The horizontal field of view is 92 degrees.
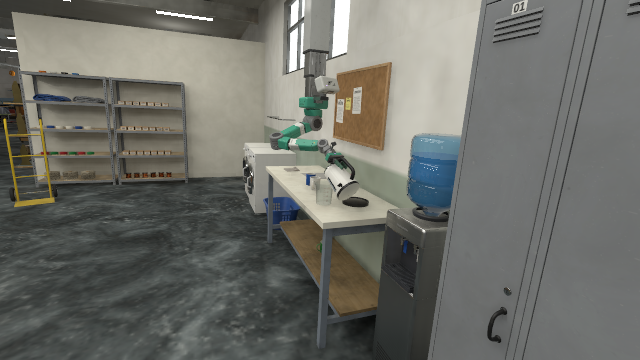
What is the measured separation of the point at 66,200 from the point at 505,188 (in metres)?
5.527

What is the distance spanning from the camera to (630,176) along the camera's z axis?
597mm

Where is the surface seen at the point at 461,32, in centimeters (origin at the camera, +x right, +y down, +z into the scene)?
(70.1, -73.0, 154.2)

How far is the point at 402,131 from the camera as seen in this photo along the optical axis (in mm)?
2022

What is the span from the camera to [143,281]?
2.584 m

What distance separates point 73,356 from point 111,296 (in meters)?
0.601

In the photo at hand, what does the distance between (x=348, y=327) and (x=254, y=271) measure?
3.457ft

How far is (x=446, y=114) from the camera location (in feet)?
5.426

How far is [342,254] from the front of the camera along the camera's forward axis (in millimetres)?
2754

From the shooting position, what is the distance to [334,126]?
3.003 m

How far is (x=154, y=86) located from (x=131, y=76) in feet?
1.252

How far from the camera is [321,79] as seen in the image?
79.72 inches

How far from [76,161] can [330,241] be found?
5.758m

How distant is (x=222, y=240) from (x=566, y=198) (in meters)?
3.245

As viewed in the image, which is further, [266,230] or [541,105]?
[266,230]

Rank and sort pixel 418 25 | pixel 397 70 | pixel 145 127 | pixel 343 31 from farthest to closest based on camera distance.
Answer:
pixel 145 127
pixel 343 31
pixel 397 70
pixel 418 25

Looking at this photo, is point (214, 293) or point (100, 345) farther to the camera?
point (214, 293)

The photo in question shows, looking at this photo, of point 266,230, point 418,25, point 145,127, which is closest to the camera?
point 418,25

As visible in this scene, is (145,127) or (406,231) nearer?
(406,231)

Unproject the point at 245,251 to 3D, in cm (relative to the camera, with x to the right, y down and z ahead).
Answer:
(-76.7, 73.6, 320.7)

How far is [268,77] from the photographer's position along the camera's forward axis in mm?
5950

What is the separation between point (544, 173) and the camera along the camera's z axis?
29.43 inches

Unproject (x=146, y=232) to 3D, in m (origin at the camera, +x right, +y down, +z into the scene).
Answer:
(-1.973, 0.597, 3.542)
